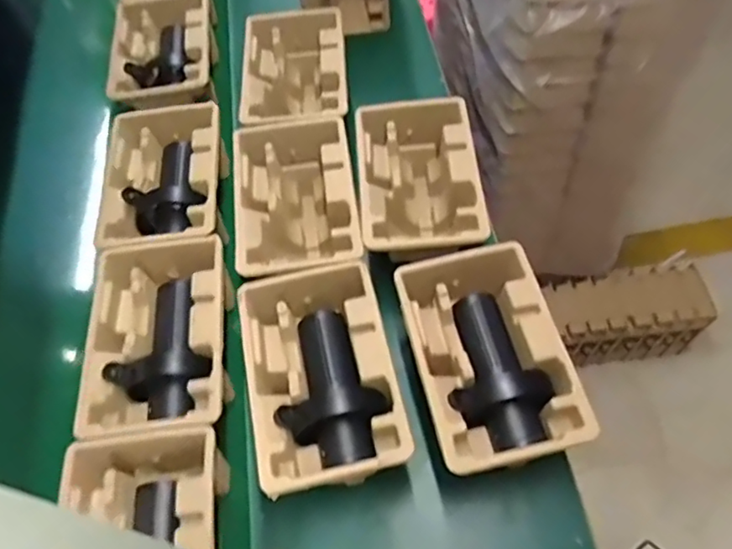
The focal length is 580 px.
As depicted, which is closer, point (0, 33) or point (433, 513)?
point (433, 513)

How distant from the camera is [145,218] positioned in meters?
0.767

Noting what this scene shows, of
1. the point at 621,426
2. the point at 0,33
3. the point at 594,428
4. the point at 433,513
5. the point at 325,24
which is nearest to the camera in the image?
the point at 594,428

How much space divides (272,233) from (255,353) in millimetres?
170

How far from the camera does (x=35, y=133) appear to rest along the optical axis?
92.1 cm

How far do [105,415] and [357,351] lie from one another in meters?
0.267

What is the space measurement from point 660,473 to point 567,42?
40.74 inches

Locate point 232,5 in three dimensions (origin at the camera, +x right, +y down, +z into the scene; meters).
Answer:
(-0.241, -0.485, 1.056)

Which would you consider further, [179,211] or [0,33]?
[0,33]

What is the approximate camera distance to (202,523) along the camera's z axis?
0.526 m

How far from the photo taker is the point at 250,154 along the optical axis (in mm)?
755

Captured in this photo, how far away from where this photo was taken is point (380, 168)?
2.448 feet

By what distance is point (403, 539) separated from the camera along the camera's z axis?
0.606 meters

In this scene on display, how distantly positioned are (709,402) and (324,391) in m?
1.221

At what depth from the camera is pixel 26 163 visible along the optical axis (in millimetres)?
895

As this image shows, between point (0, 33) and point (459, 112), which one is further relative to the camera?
point (0, 33)

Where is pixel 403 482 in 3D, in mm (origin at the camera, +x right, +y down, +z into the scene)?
(40, 224, 628)

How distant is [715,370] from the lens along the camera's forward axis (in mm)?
1444

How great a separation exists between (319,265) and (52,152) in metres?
0.548

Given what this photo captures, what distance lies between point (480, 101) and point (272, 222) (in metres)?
0.528

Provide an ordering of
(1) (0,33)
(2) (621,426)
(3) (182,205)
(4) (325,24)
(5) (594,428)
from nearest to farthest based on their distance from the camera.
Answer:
(5) (594,428)
(3) (182,205)
(4) (325,24)
(1) (0,33)
(2) (621,426)

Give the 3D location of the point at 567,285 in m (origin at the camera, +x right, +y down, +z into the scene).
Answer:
(0.442, 0.025, 1.274)

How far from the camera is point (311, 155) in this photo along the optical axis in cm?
79.0
